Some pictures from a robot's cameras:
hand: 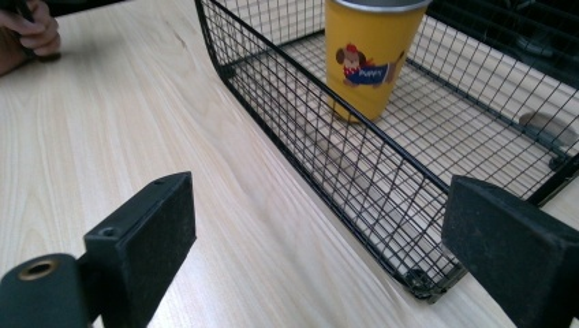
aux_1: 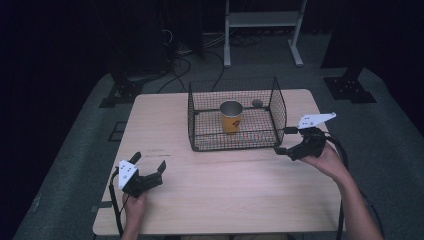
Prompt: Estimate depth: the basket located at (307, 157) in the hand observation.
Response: 0.27 meters

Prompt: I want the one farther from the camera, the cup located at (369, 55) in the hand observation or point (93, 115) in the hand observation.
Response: Point (93, 115) in the hand observation

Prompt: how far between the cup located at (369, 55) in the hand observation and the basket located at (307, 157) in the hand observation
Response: 0.10 meters

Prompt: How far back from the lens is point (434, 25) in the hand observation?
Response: 0.40 meters

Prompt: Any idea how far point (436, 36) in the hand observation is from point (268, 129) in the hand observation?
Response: 0.27 meters

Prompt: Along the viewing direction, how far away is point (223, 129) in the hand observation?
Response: 0.30 meters

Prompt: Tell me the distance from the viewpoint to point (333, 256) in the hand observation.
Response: 0.21 meters

